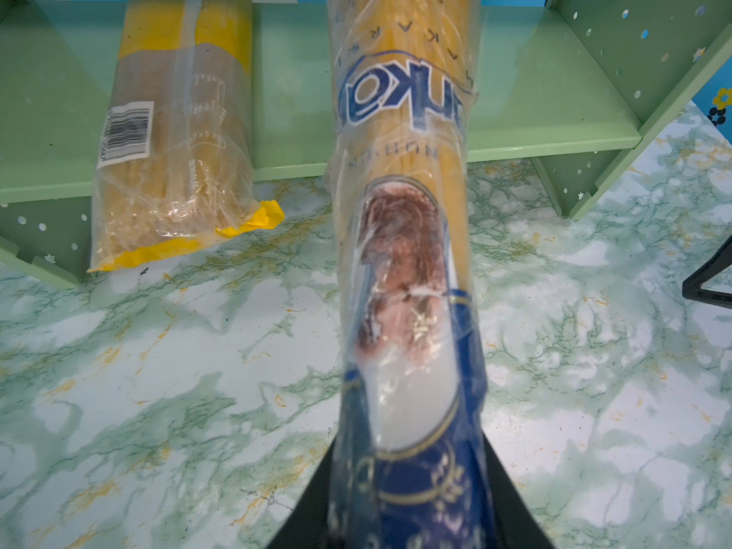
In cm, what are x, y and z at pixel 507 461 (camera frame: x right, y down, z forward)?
(11.5, 14.0, 24.2)

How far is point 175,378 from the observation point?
28.2cm

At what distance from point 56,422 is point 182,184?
23.3cm

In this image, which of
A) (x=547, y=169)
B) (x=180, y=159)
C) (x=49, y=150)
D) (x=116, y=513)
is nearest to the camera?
(x=180, y=159)

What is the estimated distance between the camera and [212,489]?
0.820 feet

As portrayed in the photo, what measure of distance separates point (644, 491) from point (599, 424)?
0.167 feet

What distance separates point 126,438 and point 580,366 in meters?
0.377

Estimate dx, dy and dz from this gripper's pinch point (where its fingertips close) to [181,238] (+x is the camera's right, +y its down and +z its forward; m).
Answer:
(-0.100, -0.062, 0.065)

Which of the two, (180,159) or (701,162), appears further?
(701,162)

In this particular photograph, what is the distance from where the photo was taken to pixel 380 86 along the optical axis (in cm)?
9.2

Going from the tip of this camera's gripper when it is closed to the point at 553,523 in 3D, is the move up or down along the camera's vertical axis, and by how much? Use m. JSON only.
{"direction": "down", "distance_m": 0.130}

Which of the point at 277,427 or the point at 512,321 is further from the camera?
the point at 512,321

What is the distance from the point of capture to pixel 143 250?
0.537 ft

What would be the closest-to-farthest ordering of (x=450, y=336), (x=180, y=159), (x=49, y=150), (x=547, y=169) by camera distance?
(x=450, y=336), (x=180, y=159), (x=49, y=150), (x=547, y=169)

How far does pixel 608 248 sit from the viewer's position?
31.6 centimetres

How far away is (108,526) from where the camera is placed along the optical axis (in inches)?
9.67

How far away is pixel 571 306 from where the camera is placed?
29.0cm

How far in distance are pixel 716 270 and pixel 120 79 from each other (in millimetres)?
434

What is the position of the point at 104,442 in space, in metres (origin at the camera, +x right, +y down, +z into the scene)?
(-0.189, 0.114, 0.266)

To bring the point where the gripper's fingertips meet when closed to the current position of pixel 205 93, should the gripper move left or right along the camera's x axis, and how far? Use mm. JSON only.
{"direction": "left", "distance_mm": 99}

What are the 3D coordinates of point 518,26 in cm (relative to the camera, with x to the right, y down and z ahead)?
(15.6, -23.8, 28.2)

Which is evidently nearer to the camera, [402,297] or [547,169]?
[402,297]

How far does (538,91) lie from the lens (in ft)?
0.788

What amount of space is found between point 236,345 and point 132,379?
7.8cm

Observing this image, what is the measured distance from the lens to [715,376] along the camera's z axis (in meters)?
0.256

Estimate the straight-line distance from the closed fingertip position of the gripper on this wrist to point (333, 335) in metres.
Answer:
0.199

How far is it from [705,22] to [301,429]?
40.2 centimetres
